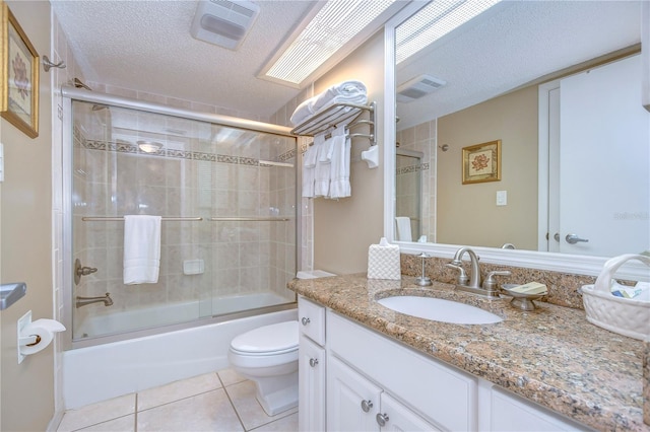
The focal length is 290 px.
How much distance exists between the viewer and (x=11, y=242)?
1.03 metres

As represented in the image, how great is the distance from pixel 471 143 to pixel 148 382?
7.38ft

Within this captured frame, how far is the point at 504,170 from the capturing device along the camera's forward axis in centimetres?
108

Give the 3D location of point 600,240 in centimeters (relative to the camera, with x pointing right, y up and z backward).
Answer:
(82, -7, -85)

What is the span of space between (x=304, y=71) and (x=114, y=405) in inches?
94.6

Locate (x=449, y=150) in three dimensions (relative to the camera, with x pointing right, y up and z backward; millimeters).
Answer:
(564, 297, -1297)

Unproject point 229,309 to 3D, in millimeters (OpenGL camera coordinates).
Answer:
(-762, -745, -2271)

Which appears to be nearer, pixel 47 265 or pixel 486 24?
pixel 486 24

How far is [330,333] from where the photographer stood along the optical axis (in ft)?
3.48

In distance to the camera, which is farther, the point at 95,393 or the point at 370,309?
the point at 95,393

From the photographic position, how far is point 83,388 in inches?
63.4

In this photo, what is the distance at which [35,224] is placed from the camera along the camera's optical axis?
1.24 m

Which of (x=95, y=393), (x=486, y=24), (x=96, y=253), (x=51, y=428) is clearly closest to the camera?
(x=486, y=24)

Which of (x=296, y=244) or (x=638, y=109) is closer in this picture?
(x=638, y=109)

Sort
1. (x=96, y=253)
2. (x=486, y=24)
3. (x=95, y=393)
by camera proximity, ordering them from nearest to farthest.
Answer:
(x=486, y=24), (x=95, y=393), (x=96, y=253)

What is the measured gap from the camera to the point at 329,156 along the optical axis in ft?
5.71

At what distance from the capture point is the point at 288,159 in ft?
8.45

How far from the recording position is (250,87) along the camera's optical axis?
7.80ft

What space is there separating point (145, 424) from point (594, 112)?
2292 millimetres

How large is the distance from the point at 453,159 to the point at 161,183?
2218 mm

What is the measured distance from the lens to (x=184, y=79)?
225cm

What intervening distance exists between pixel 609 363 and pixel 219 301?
2312 millimetres

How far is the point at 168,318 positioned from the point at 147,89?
1914 millimetres
